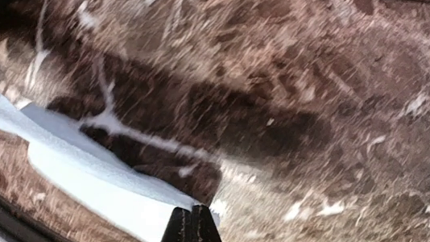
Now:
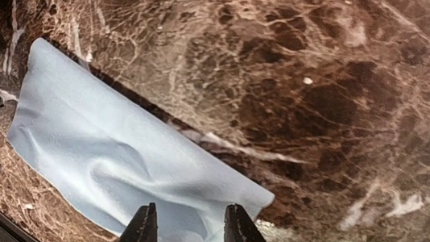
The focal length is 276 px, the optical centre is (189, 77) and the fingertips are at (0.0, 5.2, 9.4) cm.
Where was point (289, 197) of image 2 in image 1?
[250, 195]
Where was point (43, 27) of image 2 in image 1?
[70, 53]
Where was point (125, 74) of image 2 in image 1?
[141, 103]
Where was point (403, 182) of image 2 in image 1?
[330, 192]
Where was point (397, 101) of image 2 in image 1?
[330, 140]
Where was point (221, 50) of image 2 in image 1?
[214, 94]
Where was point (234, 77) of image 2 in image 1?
[221, 114]
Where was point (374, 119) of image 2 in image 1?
[312, 150]
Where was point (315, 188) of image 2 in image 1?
[268, 190]
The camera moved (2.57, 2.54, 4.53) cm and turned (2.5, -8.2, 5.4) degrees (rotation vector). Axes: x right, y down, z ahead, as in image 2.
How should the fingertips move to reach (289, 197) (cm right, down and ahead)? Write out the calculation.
Match in image 1: (250, 195)
Lens distortion: too large to triangulate
Depth by eye ≈ 10.6 cm
Right of the camera ≈ 4.3 cm
Down from the camera ≈ 5.2 cm
Offset = (right, down, depth) − fingertips = (4.3, 5.2, 10.6) − (0.0, 5.2, 9.4) = (4.3, 0.0, 1.2) cm
Would closing now pinch that exact spot? maybe
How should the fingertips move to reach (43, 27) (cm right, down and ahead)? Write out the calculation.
Match in image 1: (70, 53)
Lens distortion: too large to triangulate
Depth by eye ≈ 13.5 cm
Right of the camera ≈ -8.0 cm
Down from the camera ≈ -2.7 cm
Offset = (right, down, depth) − fingertips = (-8.0, -2.7, 13.5) − (0.0, 5.2, 9.4) = (-8.0, -7.9, 4.1) cm
Would closing now pinch that exact spot? no
